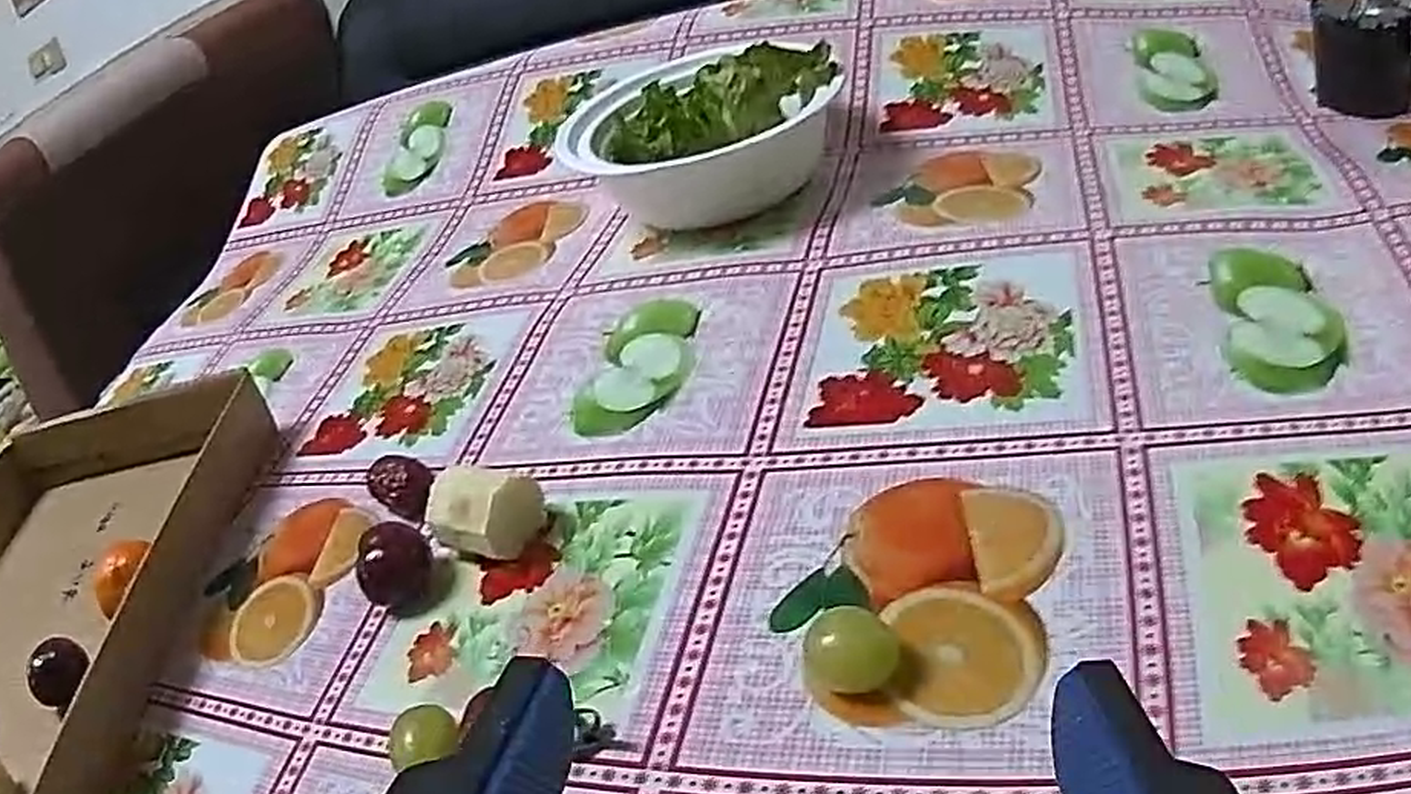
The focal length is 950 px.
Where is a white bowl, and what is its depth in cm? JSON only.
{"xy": [710, 187], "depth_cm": 42.4}
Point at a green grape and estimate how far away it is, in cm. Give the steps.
Position in the image: (846, 650)
Edge pixels: (803, 650), (903, 650)
Span in pixels = 903 − 803 = 100 px
Physical span ≈ 2.5 cm
Depth = focal length × physical span ÷ span in pixels = 950 × 2.5 ÷ 100 = 23.8 cm
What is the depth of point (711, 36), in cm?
58.2
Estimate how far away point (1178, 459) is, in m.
0.27
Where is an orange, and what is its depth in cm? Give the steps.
Position in the image: (1016, 534)
Edge pixels: (972, 549), (1063, 528)
Span in pixels = √((1063 − 972)² + (549 − 528)²) = 93 px
Physical span ≈ 2.7 cm
Depth = focal length × physical span ÷ span in pixels = 950 × 2.7 ÷ 93 = 27.6 cm
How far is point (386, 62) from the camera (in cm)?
157.2
